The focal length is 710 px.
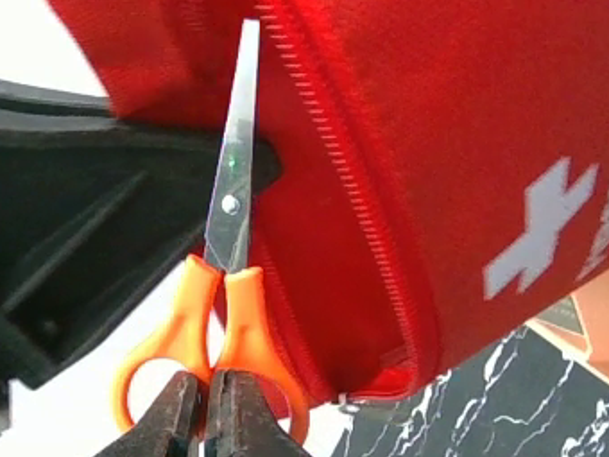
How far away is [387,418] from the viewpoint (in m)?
0.600

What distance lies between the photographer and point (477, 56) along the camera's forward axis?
12.2 cm

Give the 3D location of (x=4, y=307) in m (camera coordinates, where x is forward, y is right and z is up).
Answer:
(0.157, -0.069, -0.018)

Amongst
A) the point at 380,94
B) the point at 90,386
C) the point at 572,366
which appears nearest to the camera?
the point at 380,94

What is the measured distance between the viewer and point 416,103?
0.391 ft

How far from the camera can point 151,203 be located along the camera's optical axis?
0.575 ft

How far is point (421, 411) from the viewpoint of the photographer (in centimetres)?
55.4

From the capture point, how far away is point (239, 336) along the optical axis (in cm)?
13.9

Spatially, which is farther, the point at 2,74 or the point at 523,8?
the point at 2,74

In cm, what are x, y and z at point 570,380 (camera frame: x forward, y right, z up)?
(42.1, 15.6, -9.0)

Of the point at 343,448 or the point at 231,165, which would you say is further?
the point at 343,448

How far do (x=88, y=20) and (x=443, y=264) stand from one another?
8.0cm

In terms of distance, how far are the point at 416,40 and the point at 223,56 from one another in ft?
0.144

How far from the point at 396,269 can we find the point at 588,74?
0.170 feet

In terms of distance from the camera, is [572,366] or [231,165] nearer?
[231,165]

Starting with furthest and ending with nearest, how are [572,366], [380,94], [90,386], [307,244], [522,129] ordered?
1. [90,386]
2. [572,366]
3. [307,244]
4. [522,129]
5. [380,94]

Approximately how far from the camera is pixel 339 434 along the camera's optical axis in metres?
0.669

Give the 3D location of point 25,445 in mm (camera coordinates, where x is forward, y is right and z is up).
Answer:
(628, -262, -203)

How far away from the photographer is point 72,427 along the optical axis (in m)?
0.637

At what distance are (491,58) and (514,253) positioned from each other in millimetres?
49

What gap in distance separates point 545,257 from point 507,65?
58 mm

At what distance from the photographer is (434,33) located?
116 mm
